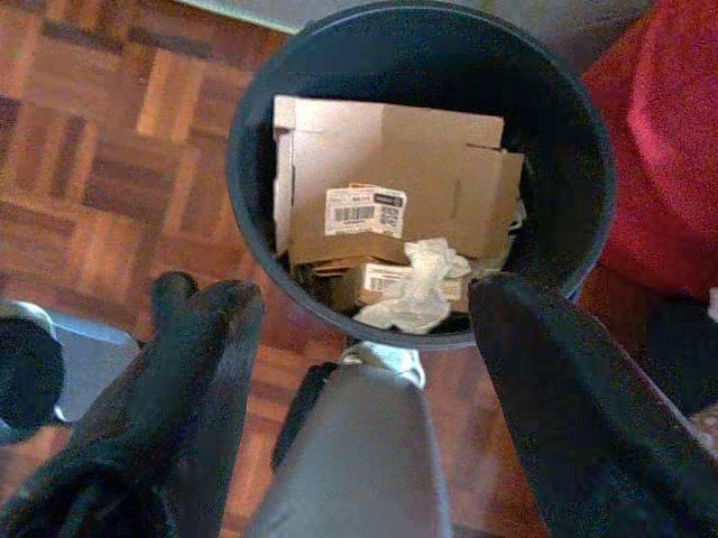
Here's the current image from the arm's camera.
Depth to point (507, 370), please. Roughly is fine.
3 inches.
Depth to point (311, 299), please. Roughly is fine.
13 inches.
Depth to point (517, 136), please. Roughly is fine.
17 inches.
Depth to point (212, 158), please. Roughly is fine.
26 inches.
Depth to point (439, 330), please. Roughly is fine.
15 inches.
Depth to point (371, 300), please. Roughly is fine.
15 inches.
